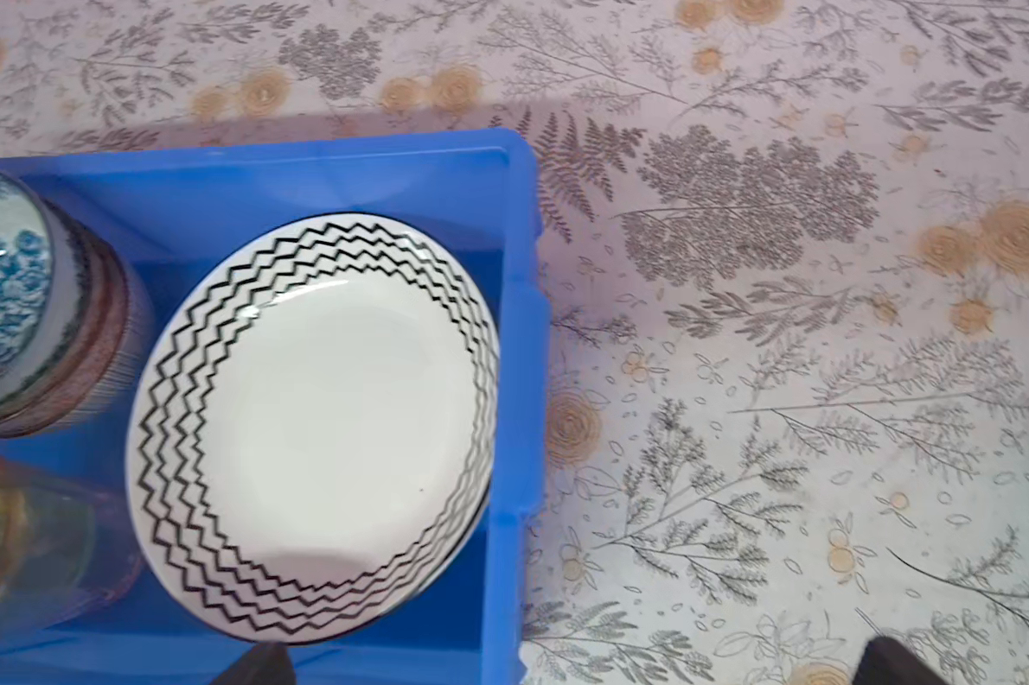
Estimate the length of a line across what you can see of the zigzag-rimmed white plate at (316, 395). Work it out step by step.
Real size ≈ 20.5 cm
Edges: (297, 643), (325, 216)
Size in pixels = √((325 - 297)² + (643 - 216)²) = 428 px
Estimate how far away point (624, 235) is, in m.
0.36
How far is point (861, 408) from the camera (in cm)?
31.9
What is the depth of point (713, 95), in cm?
38.6
